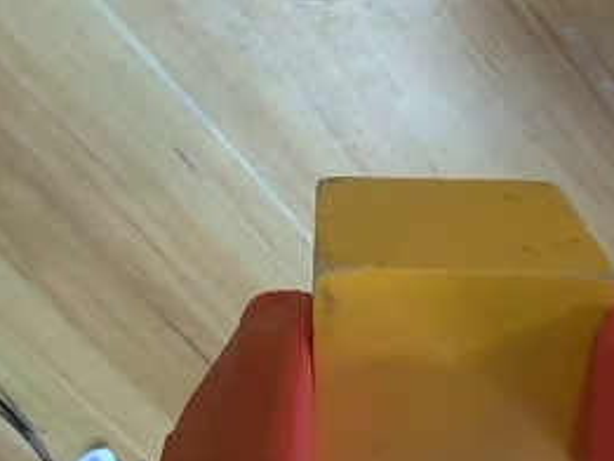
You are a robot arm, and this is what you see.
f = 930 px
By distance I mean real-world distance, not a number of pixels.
> What's the straight distance from point 450,67 over to point 368,109? Tell me briefly.
About 1.1 in, straight-line.
> Measure how far point 337,412 and point 278,217 are from each other. Tell me briefly.
roughly 6.5 in
> does the camera sit more than 4.8 in from point 278,217
(yes/no)
yes
